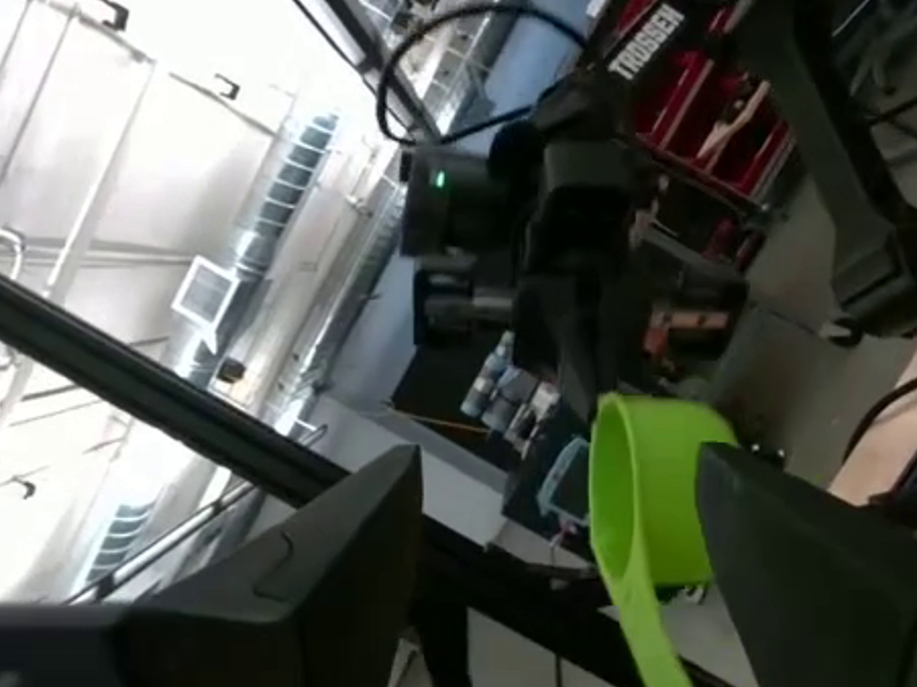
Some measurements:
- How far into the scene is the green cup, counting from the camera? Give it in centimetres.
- about 25.9 cm
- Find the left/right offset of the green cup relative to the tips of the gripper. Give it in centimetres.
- right by 5.3 cm
